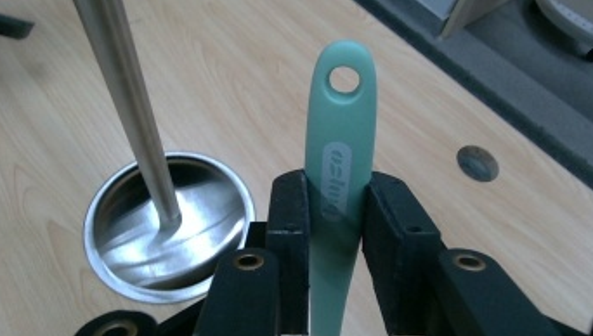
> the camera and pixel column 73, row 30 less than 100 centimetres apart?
Yes.
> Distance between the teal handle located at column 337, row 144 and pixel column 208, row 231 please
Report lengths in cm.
26.3
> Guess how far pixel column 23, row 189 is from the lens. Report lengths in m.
0.336
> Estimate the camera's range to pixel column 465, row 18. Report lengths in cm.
150.9
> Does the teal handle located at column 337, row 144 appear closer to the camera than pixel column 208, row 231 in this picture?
Yes.
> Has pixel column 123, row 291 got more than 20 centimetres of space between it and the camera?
Yes.
